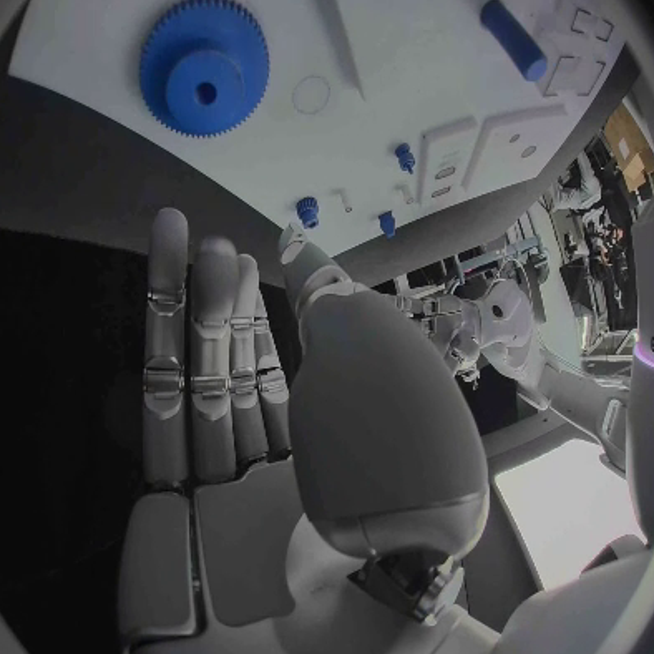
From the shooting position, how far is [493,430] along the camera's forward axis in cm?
233.7

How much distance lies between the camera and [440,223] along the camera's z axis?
0.367 m

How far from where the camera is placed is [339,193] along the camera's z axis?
210 millimetres

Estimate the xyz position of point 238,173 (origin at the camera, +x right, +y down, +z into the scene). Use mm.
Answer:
(-64, -92, 141)

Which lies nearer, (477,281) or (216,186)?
(216,186)

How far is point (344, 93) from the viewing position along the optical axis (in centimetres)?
10.9

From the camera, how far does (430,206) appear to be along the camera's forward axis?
27.8cm

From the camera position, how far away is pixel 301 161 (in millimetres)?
155

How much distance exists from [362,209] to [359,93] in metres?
0.146

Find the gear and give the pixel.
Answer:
(204, 65)

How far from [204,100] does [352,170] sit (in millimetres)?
140

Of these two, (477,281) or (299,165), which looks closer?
(299,165)

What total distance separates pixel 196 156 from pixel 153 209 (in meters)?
0.064

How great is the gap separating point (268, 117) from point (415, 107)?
0.346 feet

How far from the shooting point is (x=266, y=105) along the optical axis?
0.101 m

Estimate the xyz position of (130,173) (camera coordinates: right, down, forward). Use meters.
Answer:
(-0.130, -0.084, 0.098)

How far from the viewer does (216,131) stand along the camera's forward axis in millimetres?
88
